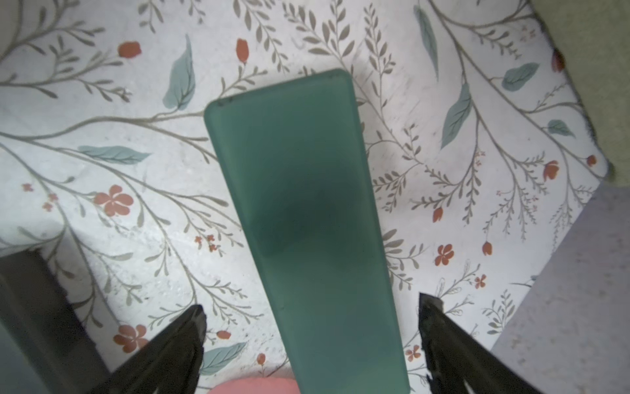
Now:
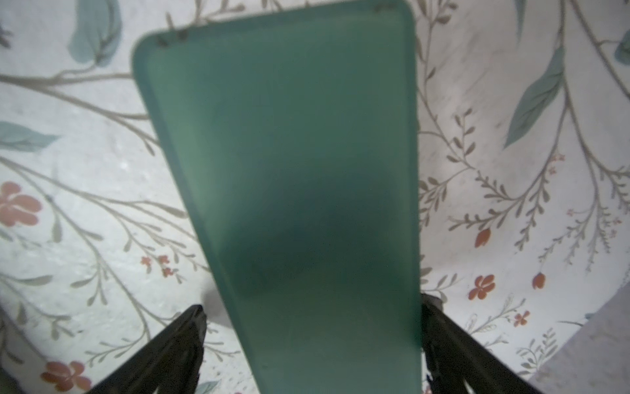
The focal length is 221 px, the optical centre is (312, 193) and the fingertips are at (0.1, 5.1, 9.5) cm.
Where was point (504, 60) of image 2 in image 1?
[430, 93]
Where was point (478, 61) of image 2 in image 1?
[414, 94]
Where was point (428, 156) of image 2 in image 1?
[389, 156]
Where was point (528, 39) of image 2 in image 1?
[443, 79]
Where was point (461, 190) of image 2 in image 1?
[416, 179]
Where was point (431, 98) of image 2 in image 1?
[387, 118]
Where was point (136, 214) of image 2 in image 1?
[195, 204]
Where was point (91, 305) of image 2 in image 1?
[157, 276]
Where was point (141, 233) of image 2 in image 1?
[196, 219]
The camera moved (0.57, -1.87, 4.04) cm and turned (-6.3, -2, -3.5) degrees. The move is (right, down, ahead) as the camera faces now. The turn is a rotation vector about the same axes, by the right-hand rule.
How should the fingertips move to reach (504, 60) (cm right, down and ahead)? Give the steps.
Same point in image 1: (430, 93)
Lens distortion: small
Corrected for the turn = (430, 93) rotated by (6.3, 2, 3.5) degrees = (455, 68)
Disparity in x = 455 − 504 = -49 px
Pixels from centre = 455 − 312 = 143 px
Depth = (focal length × move right − pixels from centre × move ahead) ÷ disparity = (221 × 0.57 − 143 × 4.04) ÷ (-49) = (125.97 − 577.72) ÷ (-49) = -451.75 ÷ (-49) = 9.2 cm
Right of the camera ≈ 8.0 cm
Down from the camera ≈ -5.2 cm
Offset = (right, down, depth) − fingertips = (8.0, -5.2, 9.2) − (0.1, 5.1, 9.5) = (7.9, -10.3, -0.3) cm
If I closed now, would that point be between the fingertips? no
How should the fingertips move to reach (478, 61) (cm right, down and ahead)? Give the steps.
Same point in image 1: (414, 94)
Lens distortion: small
Corrected for the turn = (414, 94) rotated by (6.3, 2, 3.5) degrees = (437, 68)
Disparity in x = 437 − 478 = -41 px
Pixels from centre = 437 − 312 = 125 px
Depth = (focal length × move right − pixels from centre × move ahead) ÷ disparity = (221 × 0.57 − 125 × 4.04) ÷ (-41) = (125.97 − 505) ÷ (-41) = -379.03 ÷ (-41) = 9.2 cm
Right of the camera ≈ 7.0 cm
Down from the camera ≈ -5.2 cm
Offset = (right, down, depth) − fingertips = (7.0, -5.2, 9.2) − (0.1, 5.1, 9.5) = (6.9, -10.3, -0.3) cm
If I closed now, would that point be between the fingertips? no
